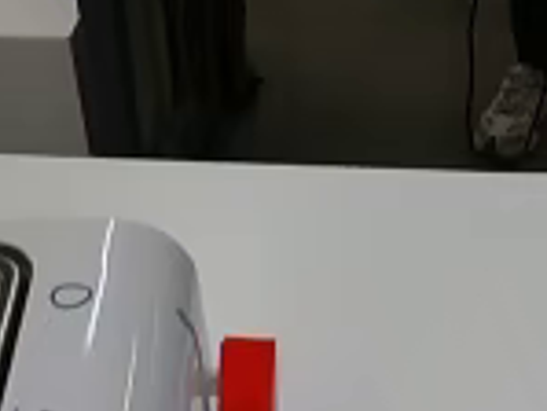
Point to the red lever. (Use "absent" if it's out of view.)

column 247, row 383

